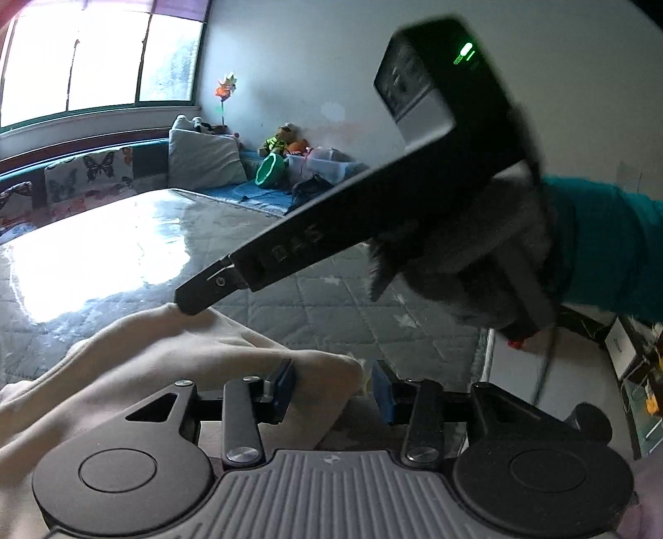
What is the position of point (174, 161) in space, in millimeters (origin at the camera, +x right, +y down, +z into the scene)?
(-1044, -868, 1723)

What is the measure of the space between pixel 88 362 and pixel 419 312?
0.931 feet

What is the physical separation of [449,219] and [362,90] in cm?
204.4

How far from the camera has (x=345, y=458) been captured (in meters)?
0.059

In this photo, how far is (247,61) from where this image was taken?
1.972m

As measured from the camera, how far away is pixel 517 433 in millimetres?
60

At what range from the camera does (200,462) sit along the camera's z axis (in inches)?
2.11

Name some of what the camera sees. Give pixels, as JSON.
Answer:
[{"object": "teal sleeve", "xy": [609, 245]}]

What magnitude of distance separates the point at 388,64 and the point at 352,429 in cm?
20.4

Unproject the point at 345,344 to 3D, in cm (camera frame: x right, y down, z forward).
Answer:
(1.0, 4.0, 23.8)

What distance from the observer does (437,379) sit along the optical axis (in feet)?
0.719

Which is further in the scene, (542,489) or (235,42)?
(235,42)

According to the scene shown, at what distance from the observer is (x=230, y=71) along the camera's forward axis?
2.078 m

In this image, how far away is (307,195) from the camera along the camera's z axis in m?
1.543

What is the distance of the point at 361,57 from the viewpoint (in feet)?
5.219

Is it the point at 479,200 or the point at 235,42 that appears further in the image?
the point at 235,42

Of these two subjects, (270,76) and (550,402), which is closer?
(550,402)

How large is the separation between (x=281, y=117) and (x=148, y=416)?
7.979ft
